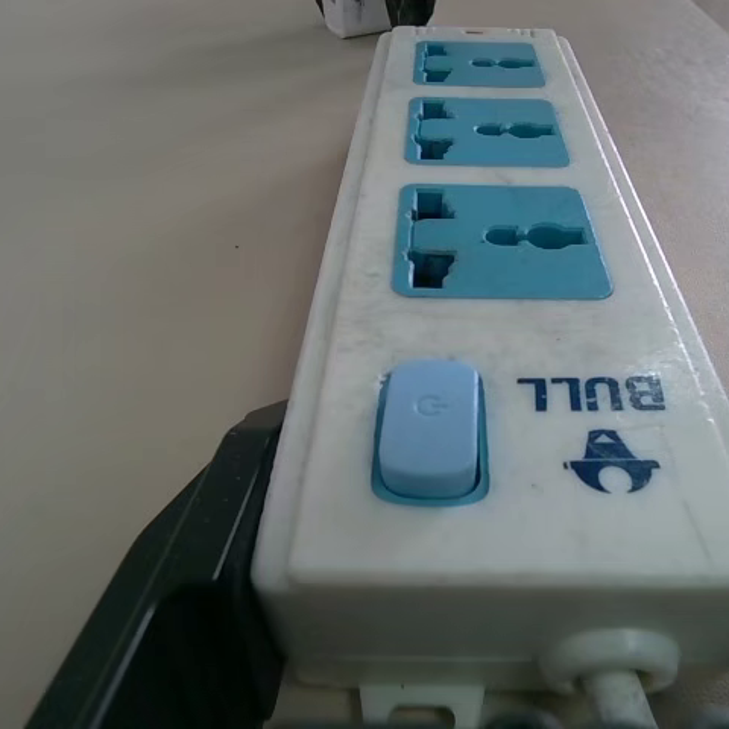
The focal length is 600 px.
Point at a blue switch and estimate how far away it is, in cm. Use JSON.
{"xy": [432, 410], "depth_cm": 6.8}
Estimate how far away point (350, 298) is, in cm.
8.6
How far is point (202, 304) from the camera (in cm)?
13.9
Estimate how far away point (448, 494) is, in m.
0.06
